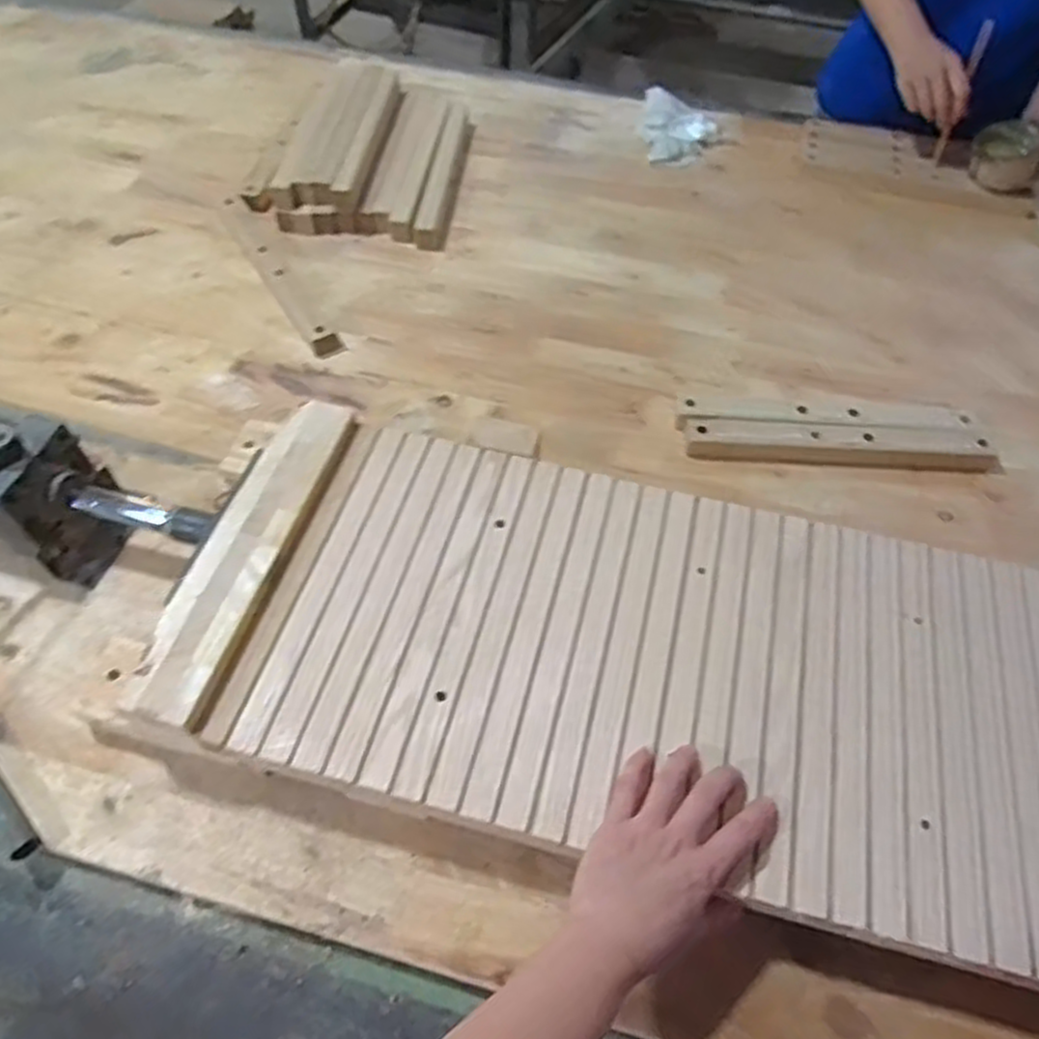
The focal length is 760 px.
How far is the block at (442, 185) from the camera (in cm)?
108.1
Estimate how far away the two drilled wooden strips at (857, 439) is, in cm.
80.9
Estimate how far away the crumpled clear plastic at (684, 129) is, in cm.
114.8
